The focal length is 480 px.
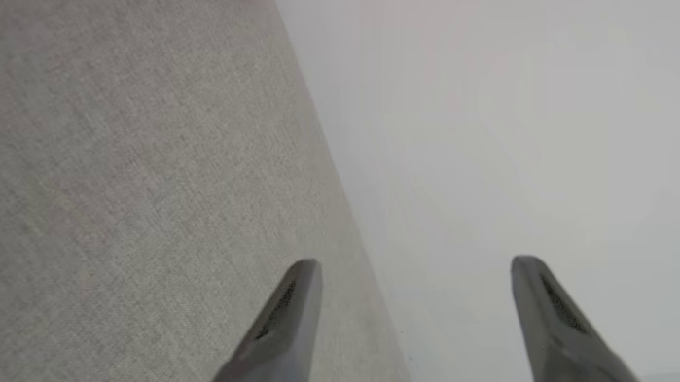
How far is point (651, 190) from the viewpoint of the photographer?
541 mm

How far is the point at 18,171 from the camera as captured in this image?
0.164 meters

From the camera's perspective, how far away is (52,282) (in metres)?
0.167

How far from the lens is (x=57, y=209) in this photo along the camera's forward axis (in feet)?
0.568

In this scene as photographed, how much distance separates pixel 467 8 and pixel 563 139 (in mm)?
192

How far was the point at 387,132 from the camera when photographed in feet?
1.934

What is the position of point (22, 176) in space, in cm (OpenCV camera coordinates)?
(-9.8, -0.4, 16.5)

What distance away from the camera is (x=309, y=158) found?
1.228ft

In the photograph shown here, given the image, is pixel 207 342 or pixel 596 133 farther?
pixel 596 133

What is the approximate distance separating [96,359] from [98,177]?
64 mm

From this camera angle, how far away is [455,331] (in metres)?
0.754

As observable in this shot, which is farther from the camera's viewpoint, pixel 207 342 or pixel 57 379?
pixel 207 342

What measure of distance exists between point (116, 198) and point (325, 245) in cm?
18.5

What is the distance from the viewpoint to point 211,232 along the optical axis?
24.0 cm

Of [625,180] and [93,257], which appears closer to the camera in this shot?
[93,257]

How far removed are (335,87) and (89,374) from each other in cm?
44.6

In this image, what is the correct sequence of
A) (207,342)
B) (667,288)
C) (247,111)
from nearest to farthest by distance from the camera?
1. (207,342)
2. (247,111)
3. (667,288)

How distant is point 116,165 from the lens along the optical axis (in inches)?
7.80

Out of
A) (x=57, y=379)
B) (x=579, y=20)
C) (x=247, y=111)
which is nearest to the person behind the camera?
(x=57, y=379)

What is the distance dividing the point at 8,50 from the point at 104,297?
0.087 metres

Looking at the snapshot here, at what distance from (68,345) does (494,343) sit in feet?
2.311

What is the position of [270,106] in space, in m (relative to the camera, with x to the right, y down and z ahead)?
(-0.044, -0.055, 0.328)

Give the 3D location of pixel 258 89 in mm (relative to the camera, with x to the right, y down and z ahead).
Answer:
(-50, -63, 316)
